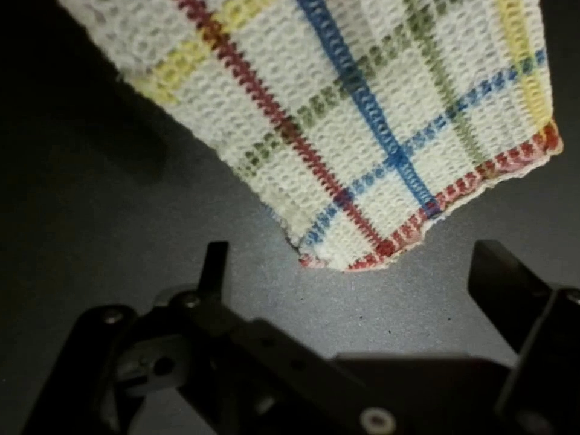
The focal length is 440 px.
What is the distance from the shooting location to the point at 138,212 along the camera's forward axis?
0.536ft

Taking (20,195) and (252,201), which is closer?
(20,195)

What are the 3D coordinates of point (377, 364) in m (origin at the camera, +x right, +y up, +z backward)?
(0.019, -0.031, -0.095)

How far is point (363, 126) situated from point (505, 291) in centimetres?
7.6

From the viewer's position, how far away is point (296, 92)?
15.4 centimetres

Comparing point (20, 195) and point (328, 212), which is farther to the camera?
point (328, 212)

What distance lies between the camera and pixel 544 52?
0.573ft

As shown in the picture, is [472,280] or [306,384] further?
[472,280]

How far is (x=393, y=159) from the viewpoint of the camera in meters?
0.187

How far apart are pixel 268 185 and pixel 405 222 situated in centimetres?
7.4

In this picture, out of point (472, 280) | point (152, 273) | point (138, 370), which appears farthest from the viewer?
point (152, 273)

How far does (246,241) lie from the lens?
0.627 feet

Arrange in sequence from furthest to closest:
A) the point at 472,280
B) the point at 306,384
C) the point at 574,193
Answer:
the point at 574,193, the point at 472,280, the point at 306,384

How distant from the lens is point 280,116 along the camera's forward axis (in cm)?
15.8

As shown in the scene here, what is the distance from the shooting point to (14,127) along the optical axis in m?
0.130

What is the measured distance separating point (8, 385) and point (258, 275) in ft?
0.398

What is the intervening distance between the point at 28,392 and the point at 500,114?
24.1cm

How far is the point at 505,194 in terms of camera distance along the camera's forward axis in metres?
0.234

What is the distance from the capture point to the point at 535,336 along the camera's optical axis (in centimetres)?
9.5

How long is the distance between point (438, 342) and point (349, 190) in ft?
0.562

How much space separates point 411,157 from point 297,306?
9.6 centimetres

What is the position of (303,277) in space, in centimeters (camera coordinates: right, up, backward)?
(0.7, -3.0, -21.9)

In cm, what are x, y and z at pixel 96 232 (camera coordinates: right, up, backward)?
(-7.2, -0.6, -16.2)
